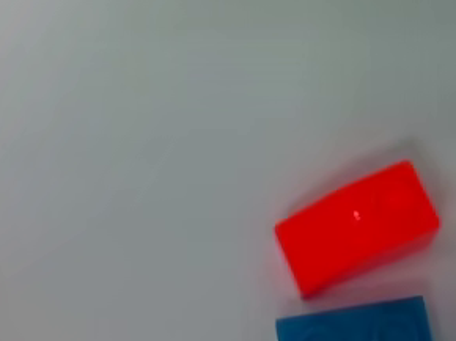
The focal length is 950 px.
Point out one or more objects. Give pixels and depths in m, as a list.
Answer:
- red block (359,225): 0.192 m

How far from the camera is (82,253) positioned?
209 mm

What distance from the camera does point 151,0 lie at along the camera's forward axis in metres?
0.23

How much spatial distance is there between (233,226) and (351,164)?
0.03 m

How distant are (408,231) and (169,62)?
0.07 metres

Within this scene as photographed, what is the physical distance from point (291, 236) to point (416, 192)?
27mm

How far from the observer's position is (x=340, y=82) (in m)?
0.21

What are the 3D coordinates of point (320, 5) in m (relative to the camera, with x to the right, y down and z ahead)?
(0.022, -0.039, 0.221)

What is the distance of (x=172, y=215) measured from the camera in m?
0.21

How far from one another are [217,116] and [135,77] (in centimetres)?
2.1

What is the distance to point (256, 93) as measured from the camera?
216mm

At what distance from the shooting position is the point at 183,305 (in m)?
0.20

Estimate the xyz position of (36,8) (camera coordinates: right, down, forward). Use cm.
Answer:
(-4.5, -3.8, 22.6)

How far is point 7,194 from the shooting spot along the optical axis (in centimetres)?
21.4

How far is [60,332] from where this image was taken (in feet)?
0.67
